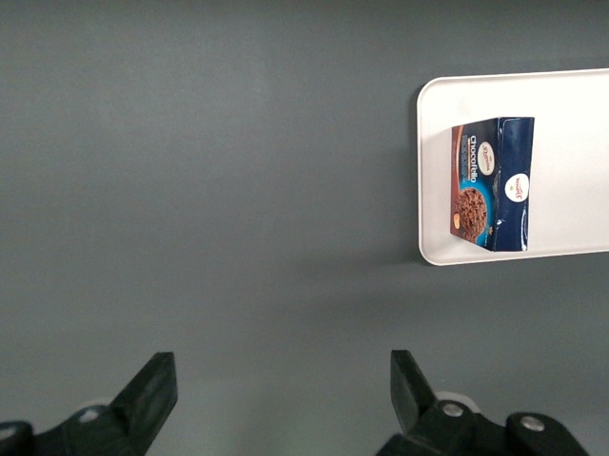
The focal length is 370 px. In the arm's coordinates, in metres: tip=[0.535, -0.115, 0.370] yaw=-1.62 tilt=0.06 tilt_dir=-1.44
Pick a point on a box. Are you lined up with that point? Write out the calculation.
Box: pixel (493, 147)
Going straight down, the gripper lands at: (280, 234)
Gap right in the image ≈ 0.215 m
Gap up in the image ≈ 0.103 m
Image right, in the arm's axes = (cos(yaw), sin(yaw)) = (cos(-1.62), sin(-1.62)) = (-0.049, -0.999)
Image up, in the arm's axes = (-sin(yaw), cos(yaw)) = (0.999, -0.049)
Move = gap right × image right + gap up × image up = 0.215 × (-0.049, -0.999) + 0.103 × (0.999, -0.049) = (0.092, -0.220) m
Goal = tip + move = (0.535, -0.115) + (0.092, -0.220) = (0.627, -0.335) m
Distance to move = √(0.092² + (-0.220)²) = 0.238 m
Lined up (within 0.02 m)? 0.238 ≥ 0.02, so no
